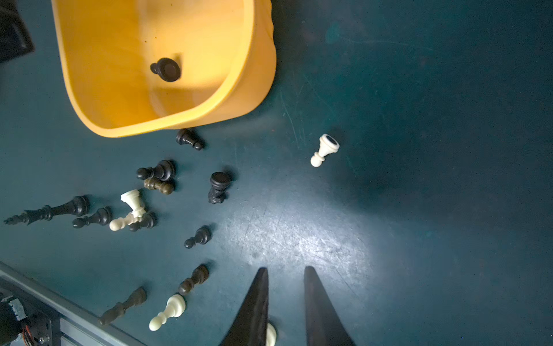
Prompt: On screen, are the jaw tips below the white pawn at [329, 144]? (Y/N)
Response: Y

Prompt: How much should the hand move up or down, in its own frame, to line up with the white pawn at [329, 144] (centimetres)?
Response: up 4.0

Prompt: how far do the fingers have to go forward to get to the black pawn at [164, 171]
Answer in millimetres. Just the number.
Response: 116

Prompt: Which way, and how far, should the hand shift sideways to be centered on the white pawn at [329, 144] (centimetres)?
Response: right 3.6

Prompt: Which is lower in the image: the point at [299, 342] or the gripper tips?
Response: the point at [299, 342]

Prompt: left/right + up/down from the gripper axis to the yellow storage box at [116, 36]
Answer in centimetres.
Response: left 15.1, up 11.1

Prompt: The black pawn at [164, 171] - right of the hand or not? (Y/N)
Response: N

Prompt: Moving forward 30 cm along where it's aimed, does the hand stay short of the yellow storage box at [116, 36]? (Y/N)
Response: N

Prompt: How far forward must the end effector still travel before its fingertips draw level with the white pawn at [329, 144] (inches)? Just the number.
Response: 2.9

